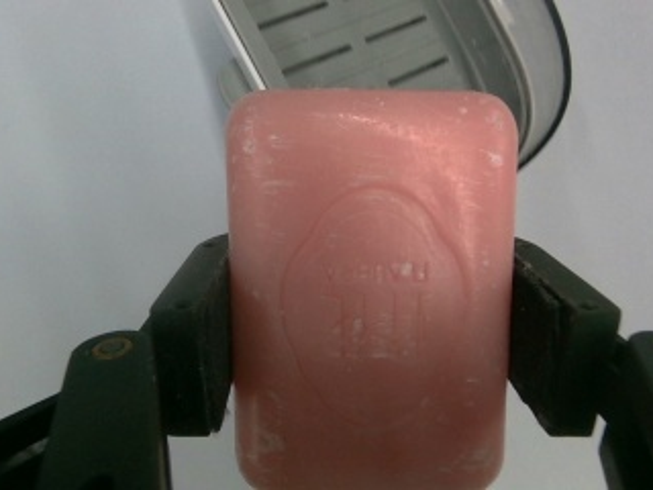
The straight-line distance between the spot at (341,409) and the dish at (407,47) is 15 centimetres.
The depth gap between the spot at (384,288) and the farther spot at (76,154) is 11 centimetres.
Measured from the camera, the spot at (411,452) is 8 centimetres away.
